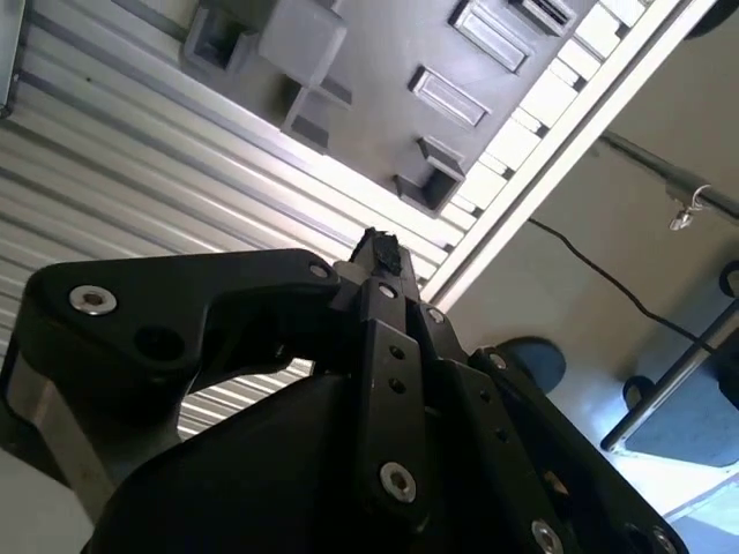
- which nearer the spot at (x=614, y=85) or the spot at (x=634, y=517): The spot at (x=634, y=517).
- which nearer the spot at (x=241, y=90) or the spot at (x=580, y=203): The spot at (x=241, y=90).
- which nearer the spot at (x=150, y=321) or the spot at (x=527, y=343): The spot at (x=150, y=321).
